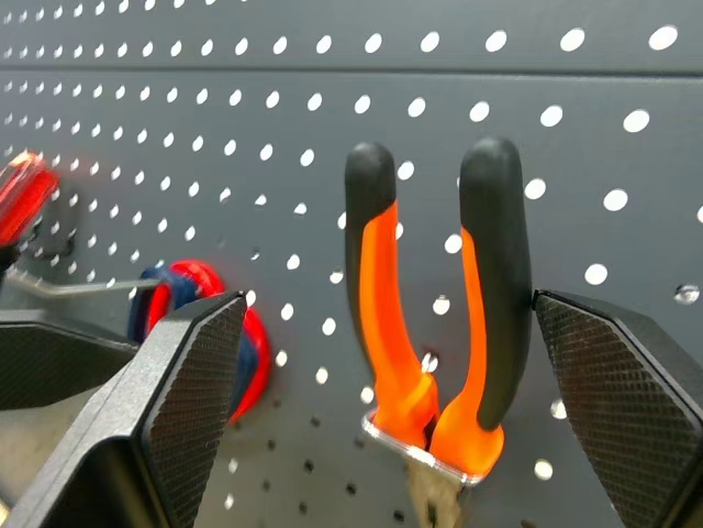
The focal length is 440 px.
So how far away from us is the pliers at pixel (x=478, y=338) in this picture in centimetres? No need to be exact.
10
